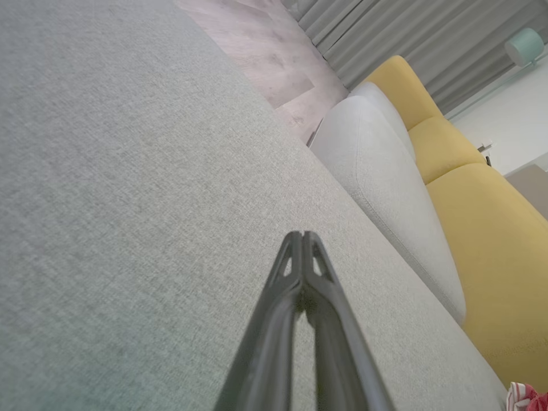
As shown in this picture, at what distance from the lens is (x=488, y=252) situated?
88.1 cm

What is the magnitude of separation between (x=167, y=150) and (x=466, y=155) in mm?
1794

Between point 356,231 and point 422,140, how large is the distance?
2135 mm

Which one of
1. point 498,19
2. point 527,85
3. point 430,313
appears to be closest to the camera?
point 430,313

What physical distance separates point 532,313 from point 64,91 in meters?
0.97

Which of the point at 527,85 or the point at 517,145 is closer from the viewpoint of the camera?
the point at 517,145

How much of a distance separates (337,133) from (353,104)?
0.39 meters

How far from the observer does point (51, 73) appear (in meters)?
0.16

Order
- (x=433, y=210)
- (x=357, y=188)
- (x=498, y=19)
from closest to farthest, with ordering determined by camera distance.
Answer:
(x=357, y=188) → (x=433, y=210) → (x=498, y=19)

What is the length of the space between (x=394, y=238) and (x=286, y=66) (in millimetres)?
1666

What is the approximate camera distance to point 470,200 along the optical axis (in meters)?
1.17

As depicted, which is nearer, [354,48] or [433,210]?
[433,210]

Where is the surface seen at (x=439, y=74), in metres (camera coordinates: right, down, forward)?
(1.862, -1.482, 3.000)

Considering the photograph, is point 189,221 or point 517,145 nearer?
point 189,221

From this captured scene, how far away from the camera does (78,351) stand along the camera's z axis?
0.343 ft

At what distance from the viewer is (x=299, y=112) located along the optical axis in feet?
5.34

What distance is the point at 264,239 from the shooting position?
7.87 inches

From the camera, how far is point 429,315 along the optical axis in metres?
0.35

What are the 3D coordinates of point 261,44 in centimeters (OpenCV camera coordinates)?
(-7.7, -99.4, 176.5)

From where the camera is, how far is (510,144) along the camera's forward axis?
1.79 meters

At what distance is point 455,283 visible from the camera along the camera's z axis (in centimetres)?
71.4

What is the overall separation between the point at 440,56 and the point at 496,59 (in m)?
0.58

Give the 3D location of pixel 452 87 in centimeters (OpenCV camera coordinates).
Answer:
(203.4, -135.2, 301.6)
